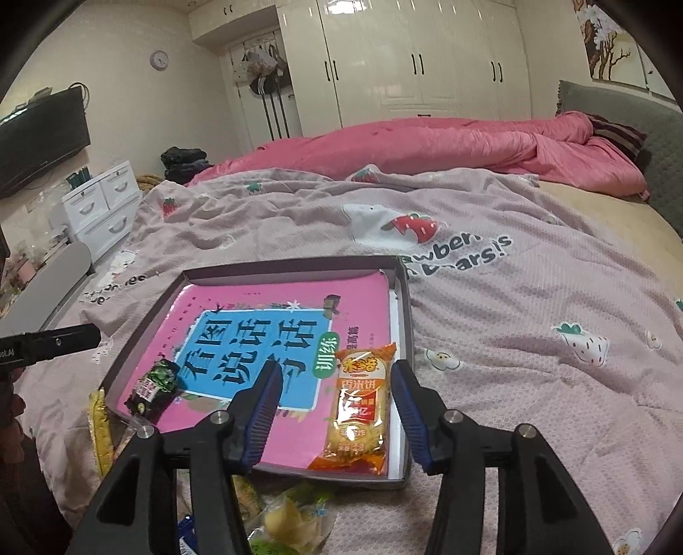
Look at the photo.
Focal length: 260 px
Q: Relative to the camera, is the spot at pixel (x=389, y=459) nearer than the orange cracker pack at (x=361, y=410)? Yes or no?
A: Yes.
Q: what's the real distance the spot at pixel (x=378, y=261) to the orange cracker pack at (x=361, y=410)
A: 7 inches.
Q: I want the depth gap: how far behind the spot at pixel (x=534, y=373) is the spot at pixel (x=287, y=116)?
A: 95 inches.
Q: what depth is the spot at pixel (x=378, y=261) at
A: 11 inches.
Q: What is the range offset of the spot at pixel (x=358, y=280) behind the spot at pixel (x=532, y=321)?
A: 4 inches.
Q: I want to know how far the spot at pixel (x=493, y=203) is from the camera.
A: 15 inches.
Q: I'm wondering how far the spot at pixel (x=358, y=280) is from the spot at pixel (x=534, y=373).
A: 8 inches.
